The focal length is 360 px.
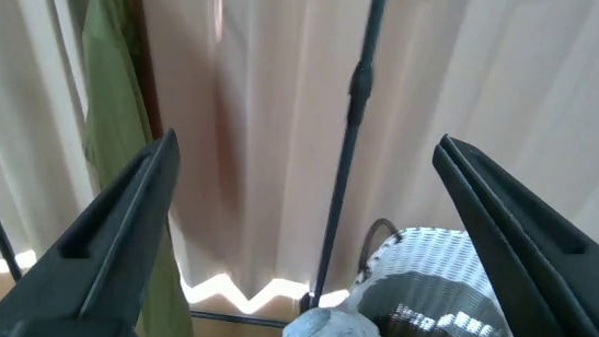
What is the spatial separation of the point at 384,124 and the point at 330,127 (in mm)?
124

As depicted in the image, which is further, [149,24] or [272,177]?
[272,177]

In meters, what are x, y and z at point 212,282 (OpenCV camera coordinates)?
(-0.264, 0.350, 1.085)

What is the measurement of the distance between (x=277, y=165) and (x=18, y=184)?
0.658 m

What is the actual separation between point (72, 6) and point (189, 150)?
0.361 m

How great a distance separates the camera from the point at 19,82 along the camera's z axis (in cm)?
66.9

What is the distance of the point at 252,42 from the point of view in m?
0.698

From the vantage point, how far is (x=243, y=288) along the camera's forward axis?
41.75 inches

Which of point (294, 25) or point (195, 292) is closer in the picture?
point (294, 25)

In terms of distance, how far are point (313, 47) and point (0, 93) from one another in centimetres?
64.9

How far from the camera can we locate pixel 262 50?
709 millimetres

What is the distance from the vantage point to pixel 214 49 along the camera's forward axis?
27.23 inches

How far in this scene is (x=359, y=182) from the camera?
0.913 m

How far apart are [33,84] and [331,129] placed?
0.622 metres

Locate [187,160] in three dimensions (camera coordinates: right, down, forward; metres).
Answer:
(-0.268, -0.020, 0.845)

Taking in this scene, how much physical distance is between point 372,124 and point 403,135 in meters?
0.083

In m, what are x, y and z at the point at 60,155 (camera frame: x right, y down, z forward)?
(-0.541, -0.029, 0.778)

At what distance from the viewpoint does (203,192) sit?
0.901 m

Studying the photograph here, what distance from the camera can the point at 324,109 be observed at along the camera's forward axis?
0.792 meters

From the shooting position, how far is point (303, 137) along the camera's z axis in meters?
0.837
